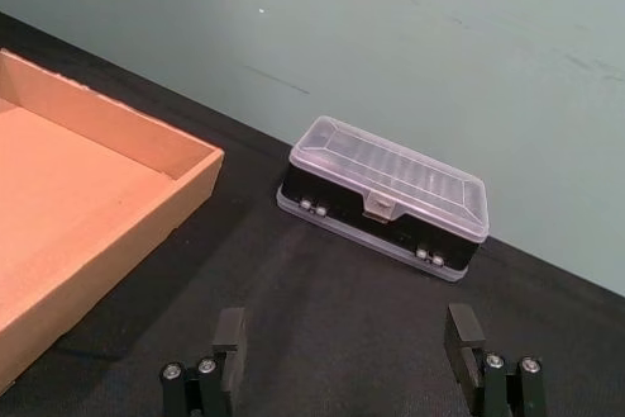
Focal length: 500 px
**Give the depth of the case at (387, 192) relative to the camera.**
0.367 metres.

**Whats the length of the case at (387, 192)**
0.156 metres.

